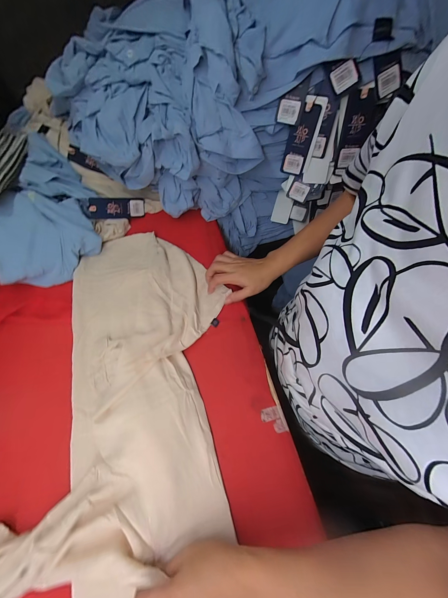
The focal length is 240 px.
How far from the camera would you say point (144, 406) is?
0.362 m

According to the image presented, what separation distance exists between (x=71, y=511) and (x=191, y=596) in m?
0.174

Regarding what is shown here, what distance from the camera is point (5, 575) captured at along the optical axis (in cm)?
27.7

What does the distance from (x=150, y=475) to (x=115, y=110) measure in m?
0.581

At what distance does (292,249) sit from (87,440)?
17.87 inches

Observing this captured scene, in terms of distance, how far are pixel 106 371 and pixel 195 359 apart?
0.151 metres

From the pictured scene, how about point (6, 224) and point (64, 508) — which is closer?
point (64, 508)

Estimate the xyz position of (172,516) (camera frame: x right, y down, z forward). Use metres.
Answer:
(-0.068, 0.285, 0.312)

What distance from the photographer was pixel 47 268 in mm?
467

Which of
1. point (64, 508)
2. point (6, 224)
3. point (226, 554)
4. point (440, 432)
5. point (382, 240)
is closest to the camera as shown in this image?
point (440, 432)

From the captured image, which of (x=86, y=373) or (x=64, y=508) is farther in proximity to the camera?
(x=86, y=373)

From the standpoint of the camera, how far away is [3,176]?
43.5 cm

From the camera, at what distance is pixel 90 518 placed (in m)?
0.300

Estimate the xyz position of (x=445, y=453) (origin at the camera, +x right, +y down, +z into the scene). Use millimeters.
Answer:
(152, 107, 167)

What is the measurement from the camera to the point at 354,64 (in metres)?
0.371

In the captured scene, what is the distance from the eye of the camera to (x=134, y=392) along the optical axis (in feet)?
1.214

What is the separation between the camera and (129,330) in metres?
0.431

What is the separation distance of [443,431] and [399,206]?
0.173 metres

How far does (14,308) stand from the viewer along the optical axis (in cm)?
44.4

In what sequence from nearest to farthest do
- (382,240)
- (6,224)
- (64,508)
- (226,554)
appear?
(382,240), (226,554), (64,508), (6,224)

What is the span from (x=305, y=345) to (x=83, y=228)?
19.11 inches

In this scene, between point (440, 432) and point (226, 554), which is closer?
point (440, 432)

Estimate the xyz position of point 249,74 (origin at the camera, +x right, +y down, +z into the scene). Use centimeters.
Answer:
(4.0, -35.4, 38.5)
